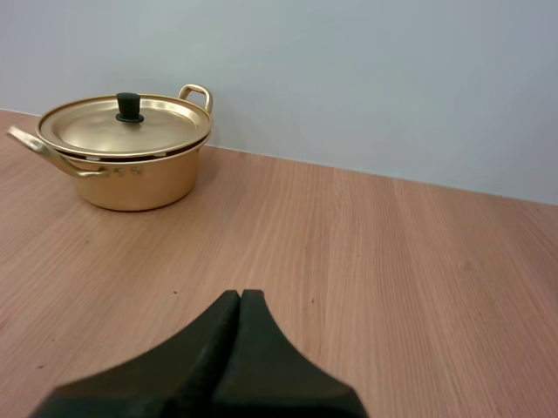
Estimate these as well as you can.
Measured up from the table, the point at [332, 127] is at 6 centimetres.
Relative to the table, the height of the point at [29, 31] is 12 centimetres.
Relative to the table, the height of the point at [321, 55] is 14 centimetres.
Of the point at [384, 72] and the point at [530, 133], the point at [530, 133] is lower.
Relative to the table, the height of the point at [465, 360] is 0 centimetres.
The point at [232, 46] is 14 centimetres above the table.
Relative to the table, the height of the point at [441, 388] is 0 centimetres.
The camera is 22 centimetres above the table.
